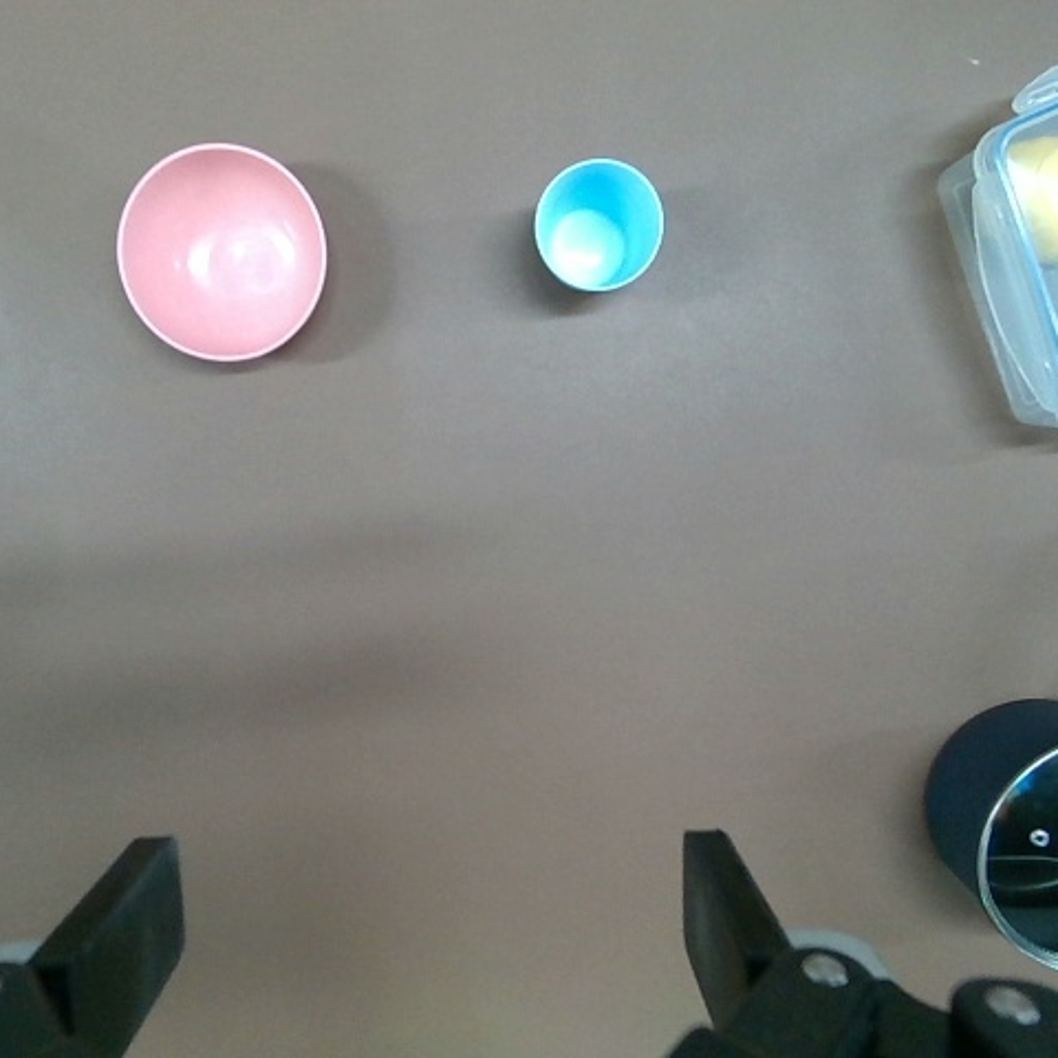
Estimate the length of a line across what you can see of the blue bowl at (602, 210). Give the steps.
Physical size ≈ 8.6 cm
Edge pixels: (599, 159), (599, 292)
Size in pixels = 292 − 159 = 133 px
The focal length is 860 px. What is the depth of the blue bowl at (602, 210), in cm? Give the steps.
Depth = focal length × physical size / size in pixels = 860 × 8.6 / 133 = 55.6 cm
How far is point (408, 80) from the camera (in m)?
0.57
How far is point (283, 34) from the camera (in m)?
0.57
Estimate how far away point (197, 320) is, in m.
0.59
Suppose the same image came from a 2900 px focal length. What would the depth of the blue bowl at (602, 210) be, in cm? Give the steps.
Depth = focal length × physical size / size in pixels = 2900 × 8.6 / 133 = 187.5 cm
